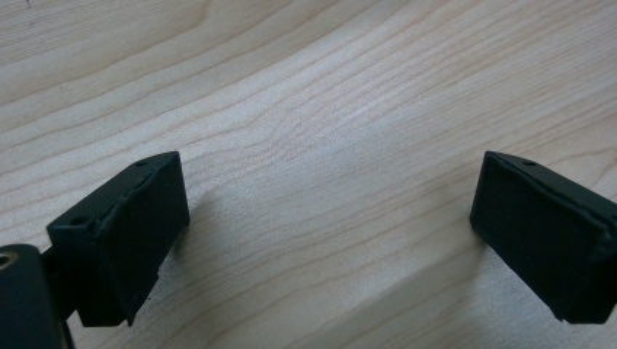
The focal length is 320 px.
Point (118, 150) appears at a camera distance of 11 cm.
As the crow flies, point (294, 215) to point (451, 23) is 11 cm.
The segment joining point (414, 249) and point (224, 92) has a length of 9 cm.
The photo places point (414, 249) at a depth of 10 cm.
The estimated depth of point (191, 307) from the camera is 9 cm.
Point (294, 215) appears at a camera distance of 10 cm.
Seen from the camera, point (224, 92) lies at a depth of 12 cm.
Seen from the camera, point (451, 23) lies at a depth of 14 cm.
